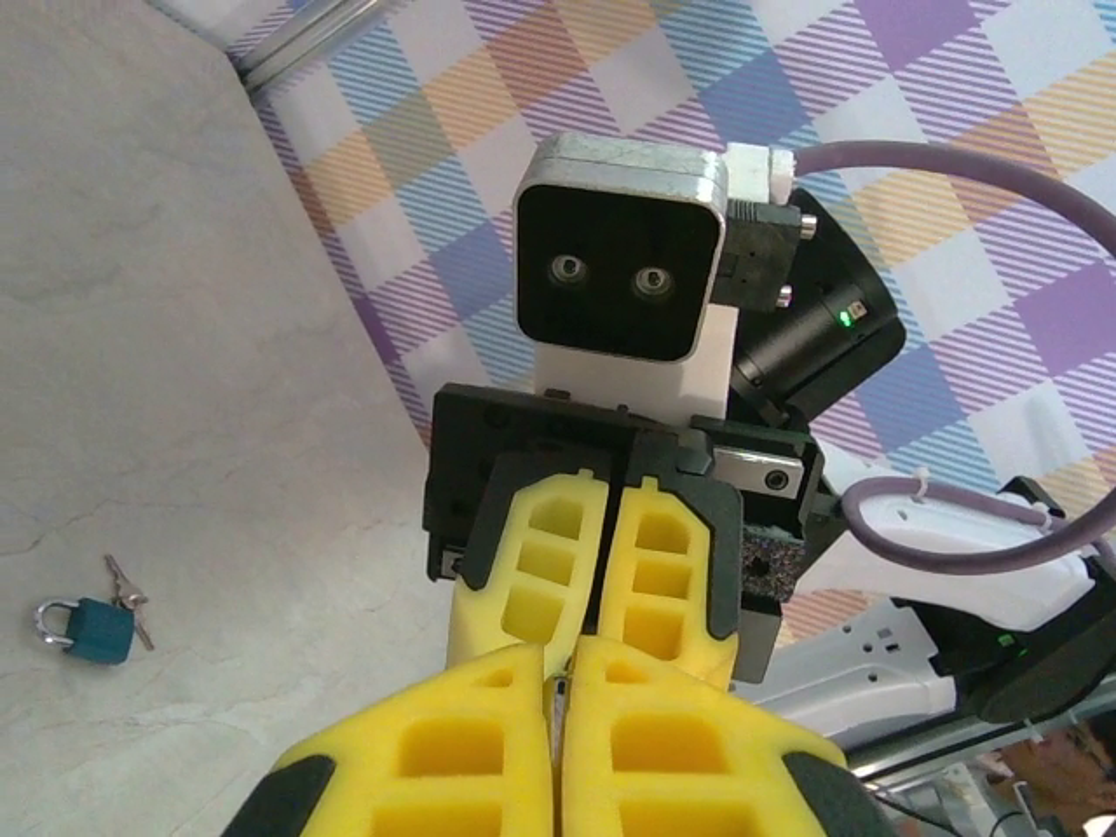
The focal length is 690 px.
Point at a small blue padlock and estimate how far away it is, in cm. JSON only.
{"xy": [98, 628], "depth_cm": 30.0}
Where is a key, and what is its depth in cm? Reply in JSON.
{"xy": [129, 597], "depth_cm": 32.9}
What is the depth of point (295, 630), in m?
0.43
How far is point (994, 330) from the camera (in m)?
0.70
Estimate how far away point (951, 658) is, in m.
0.41
